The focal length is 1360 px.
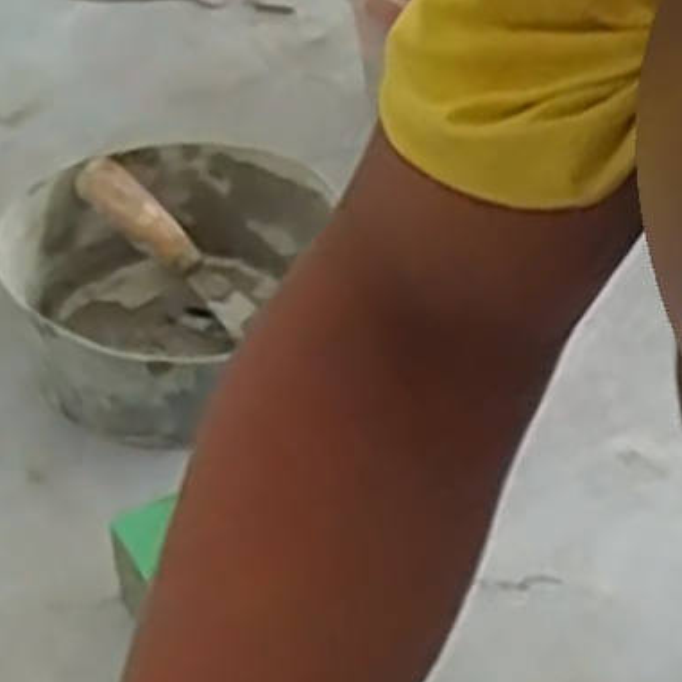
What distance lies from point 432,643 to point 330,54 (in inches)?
27.72

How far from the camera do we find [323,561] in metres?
0.360

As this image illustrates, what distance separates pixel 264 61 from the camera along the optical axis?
1032mm

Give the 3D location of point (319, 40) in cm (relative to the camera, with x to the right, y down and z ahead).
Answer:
(-1.7, -23.6, 105.2)

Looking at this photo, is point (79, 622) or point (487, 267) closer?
point (487, 267)

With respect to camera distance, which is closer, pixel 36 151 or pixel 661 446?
pixel 661 446

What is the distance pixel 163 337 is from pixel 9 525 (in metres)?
0.141

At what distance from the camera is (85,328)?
76.5 cm

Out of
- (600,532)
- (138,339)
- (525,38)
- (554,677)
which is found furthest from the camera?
(138,339)

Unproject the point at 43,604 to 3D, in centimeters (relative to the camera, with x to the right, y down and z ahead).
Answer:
(-13.2, 11.6, 62.1)

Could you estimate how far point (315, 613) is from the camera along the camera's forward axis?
362 millimetres

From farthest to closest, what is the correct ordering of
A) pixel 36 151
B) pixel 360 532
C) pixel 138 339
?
pixel 36 151 → pixel 138 339 → pixel 360 532

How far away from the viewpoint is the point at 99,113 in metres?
0.961

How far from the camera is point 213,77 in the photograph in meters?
1.017

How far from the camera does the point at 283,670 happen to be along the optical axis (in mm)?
361

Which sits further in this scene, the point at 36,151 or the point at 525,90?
the point at 36,151

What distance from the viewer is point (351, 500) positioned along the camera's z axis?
360 mm

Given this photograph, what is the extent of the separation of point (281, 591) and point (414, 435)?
5.3cm

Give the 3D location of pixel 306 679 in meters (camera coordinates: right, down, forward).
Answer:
(-0.009, 0.088, 0.366)

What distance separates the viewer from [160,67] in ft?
3.359

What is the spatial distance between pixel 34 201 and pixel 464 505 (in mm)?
430

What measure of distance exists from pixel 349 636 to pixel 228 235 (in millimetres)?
453

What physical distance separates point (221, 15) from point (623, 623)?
0.641 meters
